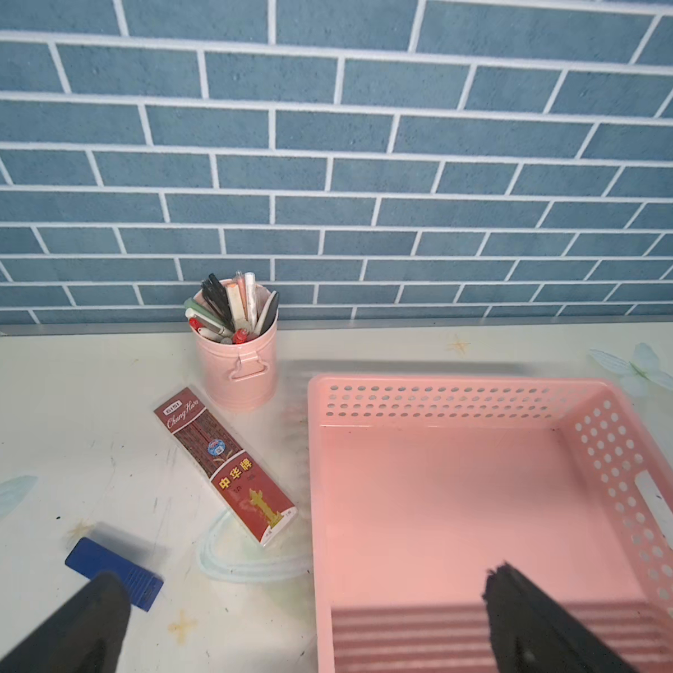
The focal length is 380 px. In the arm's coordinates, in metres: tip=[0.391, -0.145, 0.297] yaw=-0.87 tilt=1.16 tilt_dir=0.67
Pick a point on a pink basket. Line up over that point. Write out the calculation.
Pink basket: pixel (464, 473)
Spot straight below the gripper: (275, 655)
Offset right in the picture: about 0.205 m
Offset up in the picture: about 0.157 m
Picture right, in the arm's axes = (cos(yaw), sin(yaw)) = (cos(-0.87), sin(-0.87)) = (0.645, -0.764)
Picture up, in the arm's axes = (-sin(yaw), cos(yaw)) = (0.764, 0.645)
Move = offset right * picture right + offset up * picture up = 0.205 * (0.645, -0.764) + 0.157 * (0.764, 0.645) = (0.252, -0.055) m
Target = tip + move = (0.391, -0.145) + (0.252, -0.055) = (0.643, -0.200) m
Length of the move = sqrt(0.252^2 + (-0.055)^2) = 0.258 m
Lined up before the move (within 0.02 m)? 0.258 >= 0.02, so no
